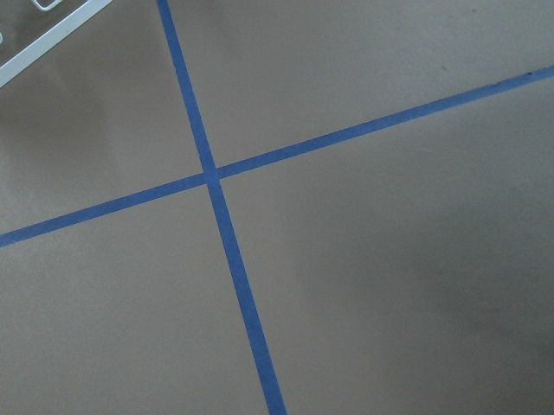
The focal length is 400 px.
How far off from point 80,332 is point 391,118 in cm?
27.1

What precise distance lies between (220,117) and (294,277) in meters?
0.14

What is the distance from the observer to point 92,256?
0.937ft

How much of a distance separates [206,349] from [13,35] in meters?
0.34

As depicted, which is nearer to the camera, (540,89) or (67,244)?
(67,244)

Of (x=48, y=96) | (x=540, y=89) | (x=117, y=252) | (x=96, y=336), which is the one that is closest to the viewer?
(x=96, y=336)

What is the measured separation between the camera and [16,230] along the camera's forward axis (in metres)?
0.30

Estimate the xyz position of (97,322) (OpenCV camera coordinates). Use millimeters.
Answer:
(-120, 75, 267)

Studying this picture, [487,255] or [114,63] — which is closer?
[487,255]

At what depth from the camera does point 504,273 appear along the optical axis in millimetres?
261

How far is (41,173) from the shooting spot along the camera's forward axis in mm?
315

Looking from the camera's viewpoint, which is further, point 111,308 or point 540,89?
point 540,89

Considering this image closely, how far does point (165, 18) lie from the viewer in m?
0.37

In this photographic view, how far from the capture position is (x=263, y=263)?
0.28 m

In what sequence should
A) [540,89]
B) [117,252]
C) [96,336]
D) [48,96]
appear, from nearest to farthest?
1. [96,336]
2. [117,252]
3. [540,89]
4. [48,96]

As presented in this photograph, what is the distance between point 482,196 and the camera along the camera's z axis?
282 mm

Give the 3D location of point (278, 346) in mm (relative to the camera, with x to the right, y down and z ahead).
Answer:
(1, 86, 253)

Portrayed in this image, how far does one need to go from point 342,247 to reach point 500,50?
218mm

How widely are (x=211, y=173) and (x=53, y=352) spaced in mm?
160

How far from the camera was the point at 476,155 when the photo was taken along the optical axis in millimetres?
295

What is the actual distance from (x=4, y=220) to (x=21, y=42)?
18.0 centimetres

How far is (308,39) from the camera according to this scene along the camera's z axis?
35.0cm

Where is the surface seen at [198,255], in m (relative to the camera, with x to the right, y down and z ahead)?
(-0.055, 0.032, 0.280)
